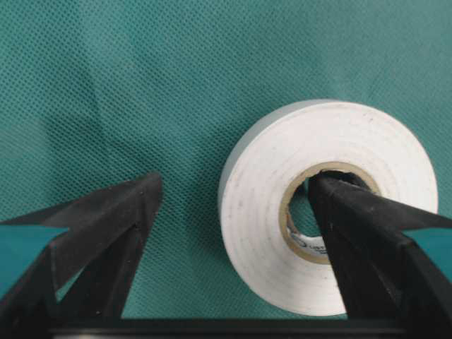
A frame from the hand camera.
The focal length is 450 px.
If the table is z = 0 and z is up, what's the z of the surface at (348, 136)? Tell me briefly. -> It's 2.7 cm up.
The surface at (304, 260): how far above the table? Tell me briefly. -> It's 2.5 cm up.
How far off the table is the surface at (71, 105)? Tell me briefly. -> Its height is 0.0 cm.
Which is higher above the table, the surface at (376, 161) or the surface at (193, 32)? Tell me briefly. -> It's the surface at (376, 161).
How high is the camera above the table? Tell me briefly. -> It's 15.8 cm up.
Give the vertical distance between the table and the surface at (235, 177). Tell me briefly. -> It's 2.5 cm up.
